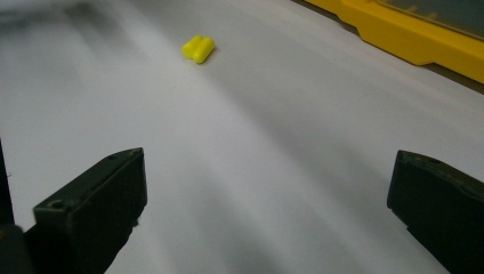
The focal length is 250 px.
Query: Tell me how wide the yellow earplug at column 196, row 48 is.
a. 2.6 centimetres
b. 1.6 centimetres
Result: a. 2.6 centimetres
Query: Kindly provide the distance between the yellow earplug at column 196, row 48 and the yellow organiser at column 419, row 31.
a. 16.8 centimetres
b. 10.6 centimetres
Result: a. 16.8 centimetres
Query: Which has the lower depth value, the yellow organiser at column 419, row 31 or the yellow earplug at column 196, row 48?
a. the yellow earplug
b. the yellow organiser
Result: b. the yellow organiser
